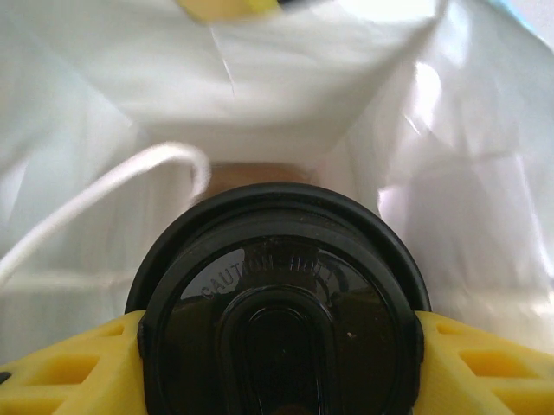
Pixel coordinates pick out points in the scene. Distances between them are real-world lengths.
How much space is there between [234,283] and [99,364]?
0.031 meters

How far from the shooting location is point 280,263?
0.082 metres

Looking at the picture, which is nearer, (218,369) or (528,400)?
(528,400)

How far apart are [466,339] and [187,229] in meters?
0.074

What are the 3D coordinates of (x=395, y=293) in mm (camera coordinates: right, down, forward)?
(29, 21, 82)

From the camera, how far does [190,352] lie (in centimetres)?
8.0

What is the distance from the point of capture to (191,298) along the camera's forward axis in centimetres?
8.1

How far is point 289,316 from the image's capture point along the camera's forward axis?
0.268 feet

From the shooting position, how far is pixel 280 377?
8.1 cm

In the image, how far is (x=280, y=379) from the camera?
8.1 centimetres

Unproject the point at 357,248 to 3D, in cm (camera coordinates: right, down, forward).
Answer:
(1.9, 1.0, 8.2)

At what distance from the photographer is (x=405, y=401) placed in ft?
0.256

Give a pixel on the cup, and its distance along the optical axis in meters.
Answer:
[277, 295], 0.081 meters

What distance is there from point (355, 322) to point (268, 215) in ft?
0.110

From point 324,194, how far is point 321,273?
0.024 meters

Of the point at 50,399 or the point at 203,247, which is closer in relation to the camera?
the point at 50,399

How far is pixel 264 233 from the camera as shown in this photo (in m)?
0.082

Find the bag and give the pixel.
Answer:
(260,96)

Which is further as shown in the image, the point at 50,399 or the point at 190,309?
the point at 190,309
